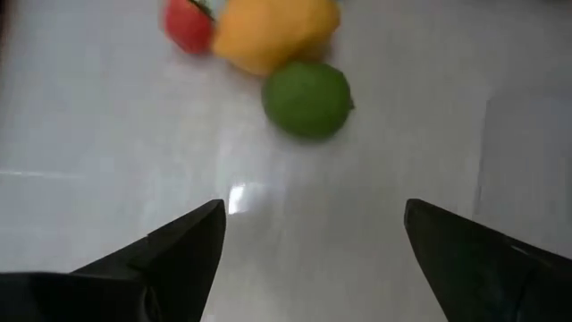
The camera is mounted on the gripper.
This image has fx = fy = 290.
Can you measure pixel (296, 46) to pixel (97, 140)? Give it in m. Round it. Around 0.14 metres, point to point.
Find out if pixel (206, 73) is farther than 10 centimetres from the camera Yes
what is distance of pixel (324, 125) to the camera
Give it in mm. Estimated at 159 millimetres.
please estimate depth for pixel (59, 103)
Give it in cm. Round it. Approximately 19 centimetres.
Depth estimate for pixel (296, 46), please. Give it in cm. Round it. Around 16 centimetres.
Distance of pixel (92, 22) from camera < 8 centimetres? No
